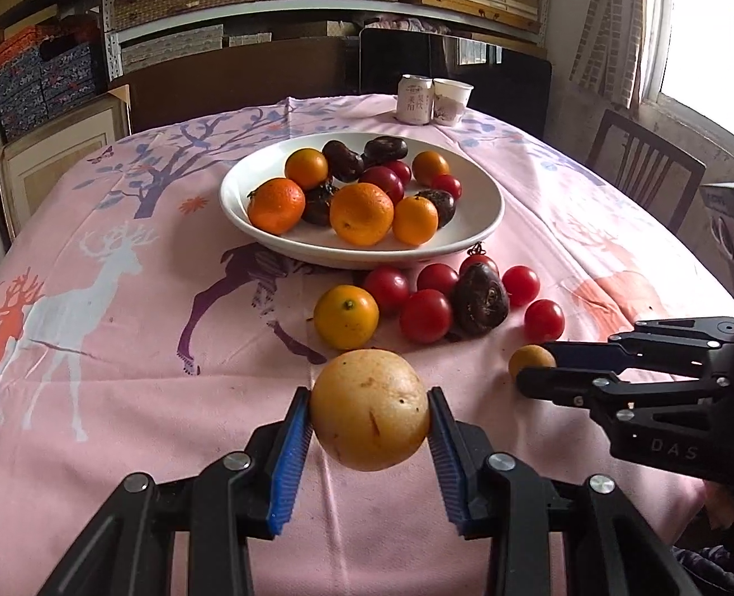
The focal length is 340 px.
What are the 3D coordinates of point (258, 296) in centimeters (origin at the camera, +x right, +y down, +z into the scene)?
(-7.4, -0.1, 22.6)

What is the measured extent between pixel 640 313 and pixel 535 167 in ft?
0.95

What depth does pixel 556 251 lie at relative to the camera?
288 mm

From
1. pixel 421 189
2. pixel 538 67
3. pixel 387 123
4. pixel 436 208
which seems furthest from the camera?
pixel 538 67

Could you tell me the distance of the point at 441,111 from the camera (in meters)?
0.56

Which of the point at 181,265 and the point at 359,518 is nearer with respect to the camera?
the point at 359,518

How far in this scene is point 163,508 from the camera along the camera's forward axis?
5.9 centimetres

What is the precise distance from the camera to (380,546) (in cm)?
11.8

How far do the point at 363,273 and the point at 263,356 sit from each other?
0.308 feet

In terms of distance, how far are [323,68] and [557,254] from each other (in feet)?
3.91

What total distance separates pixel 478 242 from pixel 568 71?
1675 millimetres

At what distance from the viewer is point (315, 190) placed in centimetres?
26.8

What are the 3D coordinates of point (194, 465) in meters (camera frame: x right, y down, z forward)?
(-0.085, 0.081, 0.139)

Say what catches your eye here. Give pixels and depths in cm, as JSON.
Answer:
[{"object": "paper cup", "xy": [451, 101], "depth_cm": 53.5}, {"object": "white can", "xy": [413, 100], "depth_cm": 53.2}]

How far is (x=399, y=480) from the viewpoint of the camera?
14.3cm

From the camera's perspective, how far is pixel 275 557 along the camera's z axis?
0.11 meters

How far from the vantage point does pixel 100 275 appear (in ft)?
0.77
